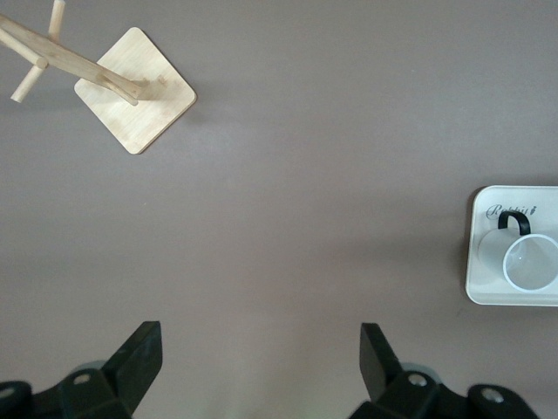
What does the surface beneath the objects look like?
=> It is a plain, smooth, greyish surface.
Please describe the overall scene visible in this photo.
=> A wooden stand with several pegs is at the upper left, and a white mug with a black handle rests on a white tray at the right edge. Two black gripper fingers are visible along the bottom of the view.
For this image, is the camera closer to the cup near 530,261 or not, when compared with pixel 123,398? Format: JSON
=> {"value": false}
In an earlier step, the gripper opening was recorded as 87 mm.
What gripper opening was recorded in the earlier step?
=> 87 mm
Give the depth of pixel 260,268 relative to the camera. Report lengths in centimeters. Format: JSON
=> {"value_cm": 64.0}
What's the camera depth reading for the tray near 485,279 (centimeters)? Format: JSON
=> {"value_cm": 61.9}
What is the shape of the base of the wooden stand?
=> The base is a square with rounded corners.
